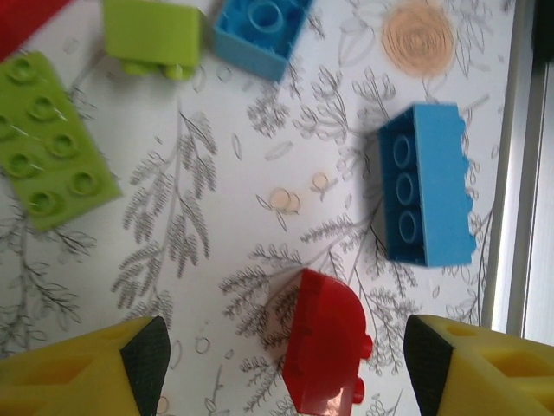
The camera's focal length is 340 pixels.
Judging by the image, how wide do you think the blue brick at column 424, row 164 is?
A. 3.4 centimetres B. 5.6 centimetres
A.

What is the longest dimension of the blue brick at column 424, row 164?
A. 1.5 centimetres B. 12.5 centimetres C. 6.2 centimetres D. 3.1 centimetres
C.

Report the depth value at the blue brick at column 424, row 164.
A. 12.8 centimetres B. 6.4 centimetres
A.

